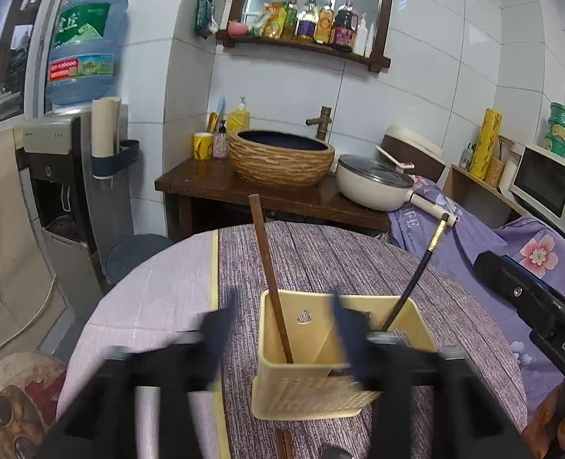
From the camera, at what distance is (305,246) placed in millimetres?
536

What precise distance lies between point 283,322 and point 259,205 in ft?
0.329

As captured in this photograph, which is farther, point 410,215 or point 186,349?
point 410,215

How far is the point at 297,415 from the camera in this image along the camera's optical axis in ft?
0.711

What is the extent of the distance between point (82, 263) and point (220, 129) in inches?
30.72

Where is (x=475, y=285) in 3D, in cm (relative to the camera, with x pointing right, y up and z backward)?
(62.2, -18.2, -59.2)

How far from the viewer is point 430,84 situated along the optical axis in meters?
0.882

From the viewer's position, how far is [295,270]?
1.510ft

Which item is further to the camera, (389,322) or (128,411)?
(389,322)

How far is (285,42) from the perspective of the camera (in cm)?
80.2

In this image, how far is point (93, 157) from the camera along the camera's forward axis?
1.741 feet

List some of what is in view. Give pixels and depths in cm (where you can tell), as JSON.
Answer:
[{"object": "white pot", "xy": [374, 182], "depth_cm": 70.8}, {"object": "yellow utensil holder", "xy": [339, 354]}, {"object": "purple striped cloth", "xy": [323, 258], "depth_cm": 51.1}, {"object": "microwave", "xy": [553, 186]}, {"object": "brown wooden chopstick", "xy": [269, 274], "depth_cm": 17.9}, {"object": "wooden counter", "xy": [211, 182], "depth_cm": 78.1}]

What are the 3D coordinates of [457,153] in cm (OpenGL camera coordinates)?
(95.7, 41.6, -104.0)

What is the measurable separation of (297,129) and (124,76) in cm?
79.0

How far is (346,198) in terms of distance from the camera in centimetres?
84.5

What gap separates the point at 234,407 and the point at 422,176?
3.335ft

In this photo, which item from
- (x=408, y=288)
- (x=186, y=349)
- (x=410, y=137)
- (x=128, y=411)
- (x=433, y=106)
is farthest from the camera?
(x=433, y=106)

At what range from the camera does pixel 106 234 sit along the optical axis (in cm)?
72.3
